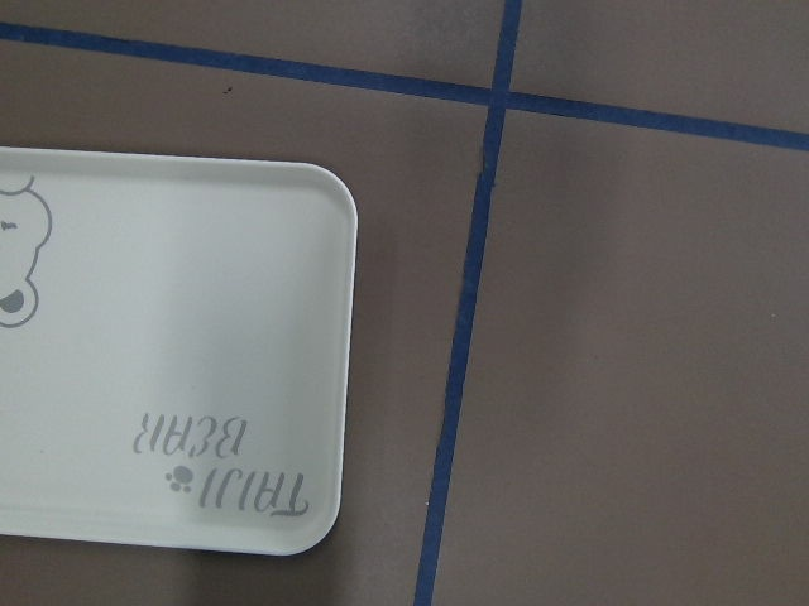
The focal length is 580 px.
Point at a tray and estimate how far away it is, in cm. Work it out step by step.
Position in the image: (175, 289)
Opposite edges: (159, 544), (180, 158)
Size in the image = sqrt((180 - 159)^2 + (544 - 158)^2) = 387 px
Real size: about 22.6 cm
Depth = focal length * real size / size in the image = 580 * 22.6 / 387 = 33.9 cm
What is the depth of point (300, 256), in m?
0.344
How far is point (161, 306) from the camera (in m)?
0.345
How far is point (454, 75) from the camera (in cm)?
34.6
